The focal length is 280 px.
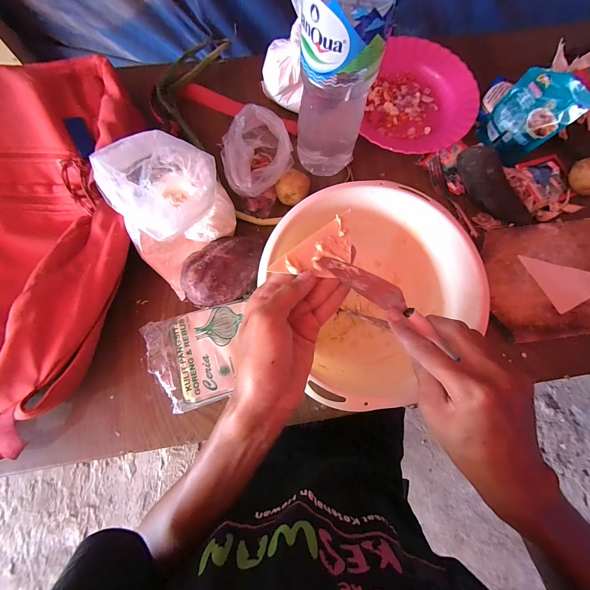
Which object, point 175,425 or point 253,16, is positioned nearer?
point 175,425

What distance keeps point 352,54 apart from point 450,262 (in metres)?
0.239

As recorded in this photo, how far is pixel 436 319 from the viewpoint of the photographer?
0.246 metres

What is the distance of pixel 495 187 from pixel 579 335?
0.236 meters

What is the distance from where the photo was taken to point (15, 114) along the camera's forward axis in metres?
0.380

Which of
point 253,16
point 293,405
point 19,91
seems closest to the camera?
point 293,405

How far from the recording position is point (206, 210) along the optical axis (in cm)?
32.4

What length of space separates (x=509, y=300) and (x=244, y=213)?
39.3 centimetres

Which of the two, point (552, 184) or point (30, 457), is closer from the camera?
point (30, 457)

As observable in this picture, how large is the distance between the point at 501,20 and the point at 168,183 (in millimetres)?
888

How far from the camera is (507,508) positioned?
0.209 meters

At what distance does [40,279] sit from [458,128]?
2.000 feet

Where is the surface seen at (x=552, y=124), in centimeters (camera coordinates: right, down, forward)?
(34.9, -23.1, 37.5)

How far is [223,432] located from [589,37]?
88.6 cm

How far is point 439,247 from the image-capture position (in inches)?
13.33

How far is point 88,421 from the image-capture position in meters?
0.354

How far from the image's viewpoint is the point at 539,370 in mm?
379

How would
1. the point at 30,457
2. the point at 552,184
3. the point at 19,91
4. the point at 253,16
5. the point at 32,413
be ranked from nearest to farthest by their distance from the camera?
the point at 32,413, the point at 30,457, the point at 19,91, the point at 552,184, the point at 253,16

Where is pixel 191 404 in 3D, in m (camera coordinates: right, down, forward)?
(-0.123, 0.130, 0.330)

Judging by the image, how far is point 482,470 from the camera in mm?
202

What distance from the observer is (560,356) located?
38.3cm

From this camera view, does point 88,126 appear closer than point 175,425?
No

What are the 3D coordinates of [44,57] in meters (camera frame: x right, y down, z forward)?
(-0.610, -0.577, 0.674)
